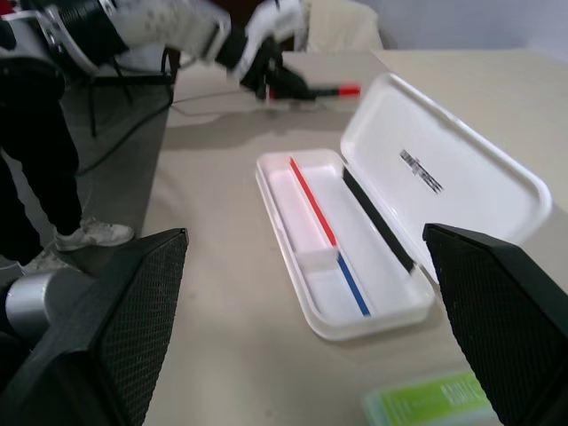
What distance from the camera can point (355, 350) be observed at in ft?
0.697

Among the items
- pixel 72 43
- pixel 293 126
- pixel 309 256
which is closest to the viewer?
pixel 309 256

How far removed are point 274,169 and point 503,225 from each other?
211 millimetres

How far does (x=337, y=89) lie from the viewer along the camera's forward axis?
0.461 meters

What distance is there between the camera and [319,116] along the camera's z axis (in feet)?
1.490

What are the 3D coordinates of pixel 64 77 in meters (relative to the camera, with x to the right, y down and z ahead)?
(-0.213, -0.133, 0.341)

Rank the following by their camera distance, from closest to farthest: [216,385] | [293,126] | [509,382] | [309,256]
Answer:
1. [509,382]
2. [216,385]
3. [309,256]
4. [293,126]

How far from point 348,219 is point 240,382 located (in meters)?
0.163

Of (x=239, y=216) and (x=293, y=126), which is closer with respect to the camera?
(x=239, y=216)

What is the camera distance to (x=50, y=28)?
315 millimetres

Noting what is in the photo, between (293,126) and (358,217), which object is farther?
(293,126)

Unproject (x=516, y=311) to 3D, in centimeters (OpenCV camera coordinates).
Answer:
(4.4, 1.9, 6.5)

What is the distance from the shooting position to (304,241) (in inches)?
11.10

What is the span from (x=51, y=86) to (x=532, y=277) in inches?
15.49

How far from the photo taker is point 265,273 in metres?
0.260

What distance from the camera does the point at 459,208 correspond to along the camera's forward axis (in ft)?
0.766

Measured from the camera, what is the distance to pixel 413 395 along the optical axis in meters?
0.177

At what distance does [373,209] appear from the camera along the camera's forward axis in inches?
11.64

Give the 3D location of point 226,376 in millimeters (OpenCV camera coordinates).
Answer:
(-30, 94, 199)

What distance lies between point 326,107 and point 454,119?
0.248m

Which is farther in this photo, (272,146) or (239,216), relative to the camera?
(272,146)

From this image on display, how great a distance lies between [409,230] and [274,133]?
0.696 feet

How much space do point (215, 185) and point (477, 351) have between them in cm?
29.3
